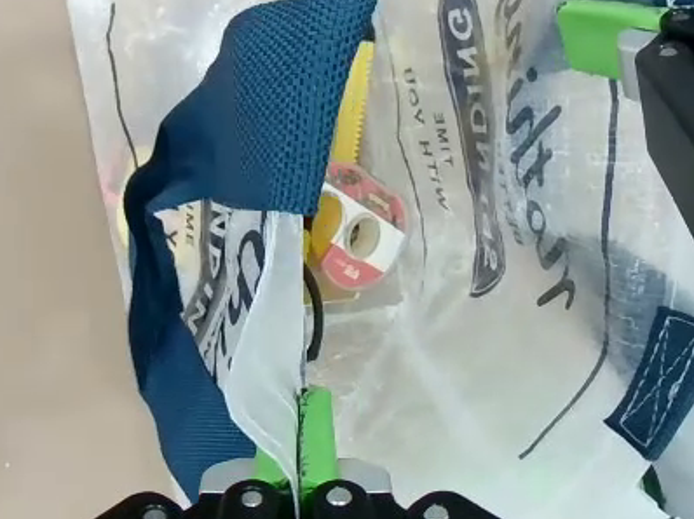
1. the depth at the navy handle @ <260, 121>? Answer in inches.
Around 4.4 inches.
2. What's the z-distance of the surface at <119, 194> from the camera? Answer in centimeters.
I'd estimate 35.5 centimeters.
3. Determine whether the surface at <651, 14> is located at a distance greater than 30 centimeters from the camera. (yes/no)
No.
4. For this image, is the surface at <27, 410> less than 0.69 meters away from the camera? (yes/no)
Yes.
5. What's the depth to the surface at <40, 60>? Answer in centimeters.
32.0 centimeters, roughly.
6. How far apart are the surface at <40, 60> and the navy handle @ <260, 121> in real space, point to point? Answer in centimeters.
Around 27.7 centimeters, point to point.
